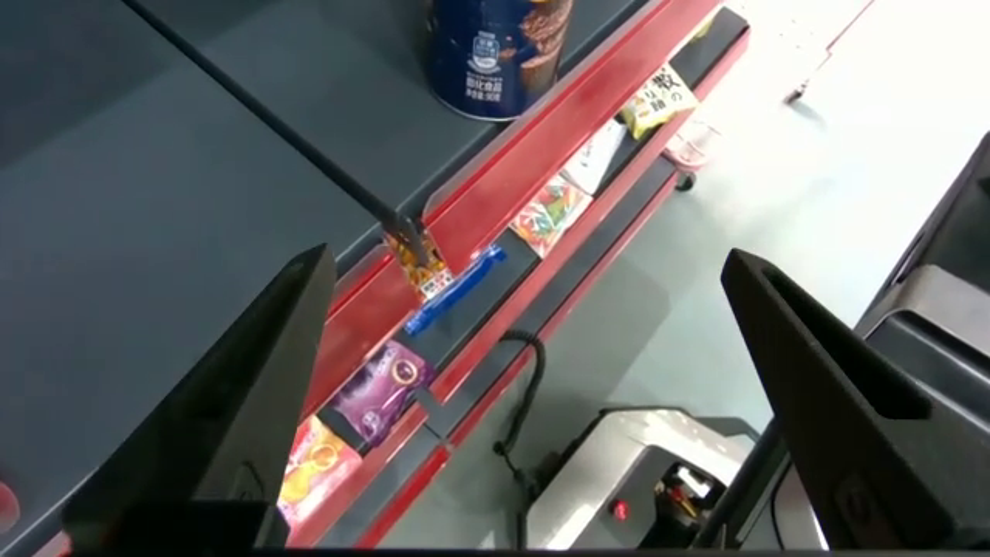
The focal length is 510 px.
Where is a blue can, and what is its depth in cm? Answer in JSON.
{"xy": [497, 37], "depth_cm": 20.7}
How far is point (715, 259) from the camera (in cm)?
140.1
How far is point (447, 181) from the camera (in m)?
0.236
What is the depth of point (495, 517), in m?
1.047
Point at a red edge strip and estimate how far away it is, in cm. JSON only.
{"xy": [469, 222], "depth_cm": 25.3}
